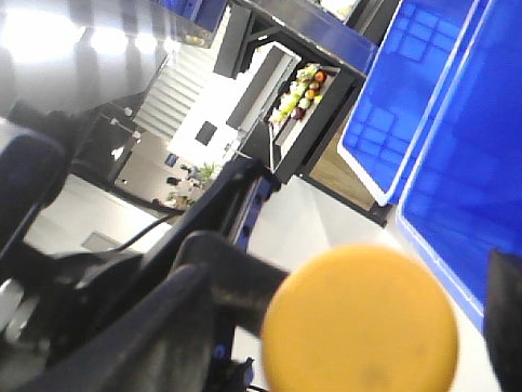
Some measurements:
Could you estimate how far the yellow button at [360, 332] is from the camera? Round it.
Approximately 10 centimetres
